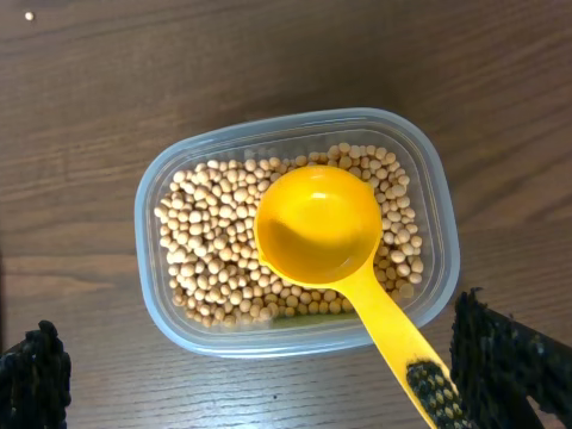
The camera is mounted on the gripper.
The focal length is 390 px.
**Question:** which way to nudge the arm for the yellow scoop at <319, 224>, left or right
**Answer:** right

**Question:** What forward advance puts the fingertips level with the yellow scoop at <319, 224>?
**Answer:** 12.1 centimeters

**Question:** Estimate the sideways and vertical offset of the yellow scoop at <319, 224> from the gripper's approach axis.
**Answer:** 4.1 centimeters right / 2.4 centimeters down

